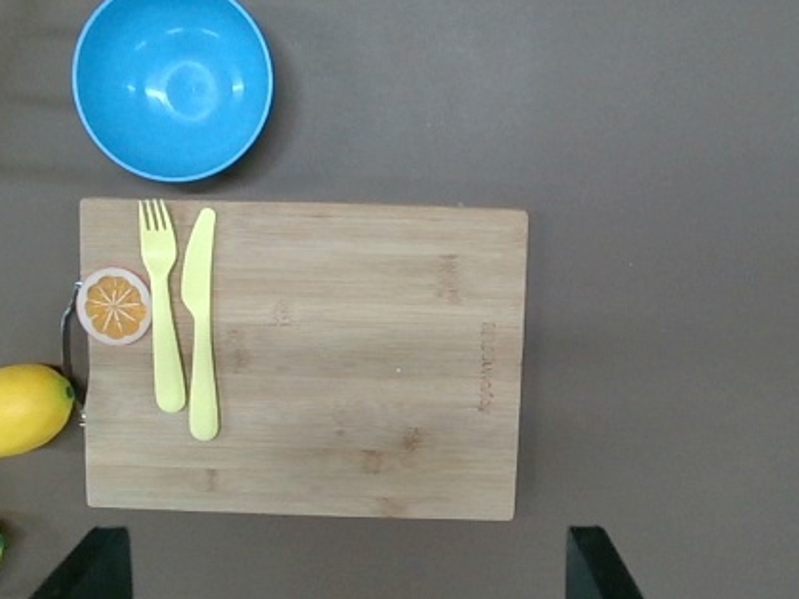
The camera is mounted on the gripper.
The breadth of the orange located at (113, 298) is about 5 cm.
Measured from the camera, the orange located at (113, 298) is 54 cm away.
